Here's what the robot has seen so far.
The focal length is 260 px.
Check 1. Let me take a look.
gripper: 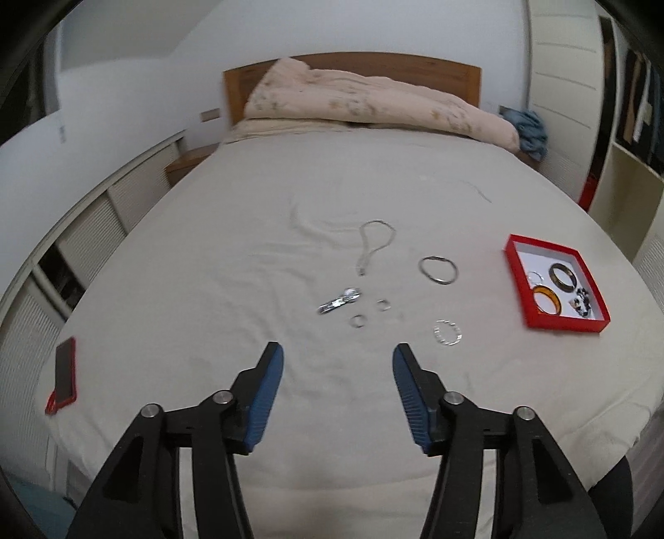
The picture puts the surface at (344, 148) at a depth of 95.6 cm.
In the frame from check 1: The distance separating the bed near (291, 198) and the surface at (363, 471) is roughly 60.5 cm.
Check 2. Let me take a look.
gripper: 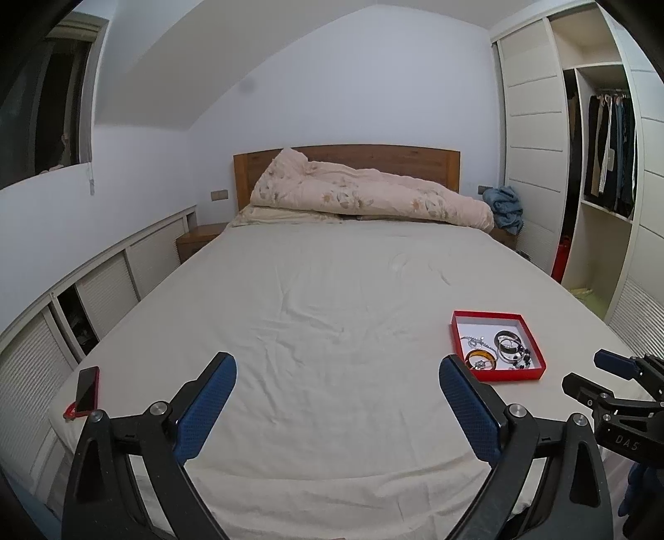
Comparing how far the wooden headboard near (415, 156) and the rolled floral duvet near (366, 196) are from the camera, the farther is the wooden headboard.
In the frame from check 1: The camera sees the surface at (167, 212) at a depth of 67.5 cm.
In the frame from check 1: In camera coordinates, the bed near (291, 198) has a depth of 62.9 cm.
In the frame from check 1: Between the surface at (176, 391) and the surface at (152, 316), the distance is 17.3 cm.
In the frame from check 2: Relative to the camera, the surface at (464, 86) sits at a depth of 145.8 cm.
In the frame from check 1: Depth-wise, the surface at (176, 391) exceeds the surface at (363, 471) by 6.4 cm.
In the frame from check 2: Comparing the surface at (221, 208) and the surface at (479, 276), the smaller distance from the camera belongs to the surface at (479, 276).
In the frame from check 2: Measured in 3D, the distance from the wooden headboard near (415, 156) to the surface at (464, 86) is 85.0 cm.
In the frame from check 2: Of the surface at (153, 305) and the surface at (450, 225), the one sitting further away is the surface at (450, 225).
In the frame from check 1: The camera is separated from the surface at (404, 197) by 61.1 cm.
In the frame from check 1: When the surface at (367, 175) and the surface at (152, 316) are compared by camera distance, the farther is the surface at (367, 175).
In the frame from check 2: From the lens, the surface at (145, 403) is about 37.0 cm away.
